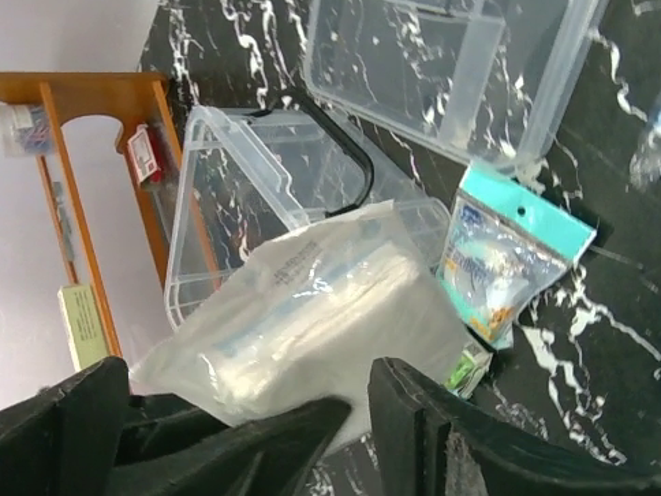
Which sideways move, left or right, lines the gripper up with the lid at pixel x=459, y=62? Answer in JSON. -> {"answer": "right"}
In the image, is the lid at pixel x=459, y=62 down or up with respect to the teal foil packet at pixel x=514, y=243? Answer in JSON. -> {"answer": "up"}
Should the robot move its gripper left or right to get away from the teal foil packet at pixel x=514, y=243? Answer in JSON. -> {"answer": "left"}
